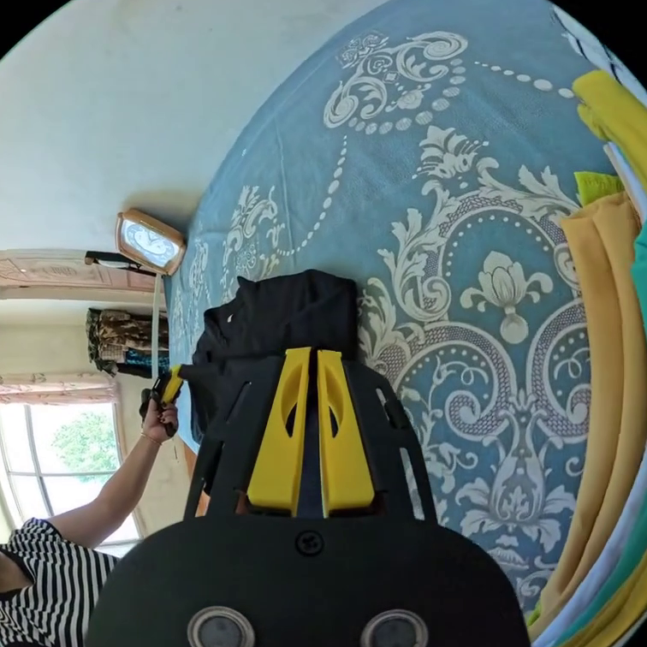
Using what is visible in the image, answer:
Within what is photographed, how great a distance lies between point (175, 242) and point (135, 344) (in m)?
1.716

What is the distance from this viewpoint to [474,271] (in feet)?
0.515

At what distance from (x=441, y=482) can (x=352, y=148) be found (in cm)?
37.1

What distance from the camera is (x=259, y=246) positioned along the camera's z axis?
1.414 ft

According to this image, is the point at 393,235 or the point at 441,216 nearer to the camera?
the point at 441,216

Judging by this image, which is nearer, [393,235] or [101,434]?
[393,235]

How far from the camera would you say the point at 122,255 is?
3.770 feet

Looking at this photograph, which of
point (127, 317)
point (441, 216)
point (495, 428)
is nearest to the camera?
point (495, 428)

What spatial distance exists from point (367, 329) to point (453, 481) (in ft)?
0.502

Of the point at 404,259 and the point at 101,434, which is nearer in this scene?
the point at 404,259

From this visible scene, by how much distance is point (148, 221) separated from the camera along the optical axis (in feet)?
2.776

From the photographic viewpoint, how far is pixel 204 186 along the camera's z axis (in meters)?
0.806

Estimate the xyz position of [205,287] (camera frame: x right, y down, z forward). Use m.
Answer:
(-0.360, -0.117, 0.685)

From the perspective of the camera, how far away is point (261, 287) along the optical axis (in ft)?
1.198

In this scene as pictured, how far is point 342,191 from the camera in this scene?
0.272 meters

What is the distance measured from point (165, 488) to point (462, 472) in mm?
4059

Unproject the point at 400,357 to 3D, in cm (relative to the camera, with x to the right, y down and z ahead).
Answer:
(6.6, 2.8, 19.9)

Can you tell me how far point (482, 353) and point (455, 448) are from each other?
0.073m

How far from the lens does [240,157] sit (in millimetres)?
563

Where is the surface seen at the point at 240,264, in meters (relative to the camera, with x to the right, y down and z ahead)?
(-0.178, -0.130, 0.494)

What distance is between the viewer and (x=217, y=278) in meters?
0.601

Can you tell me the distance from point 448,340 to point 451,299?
3.1 centimetres

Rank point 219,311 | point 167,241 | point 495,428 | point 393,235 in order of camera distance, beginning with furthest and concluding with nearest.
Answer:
point 167,241 → point 219,311 → point 393,235 → point 495,428
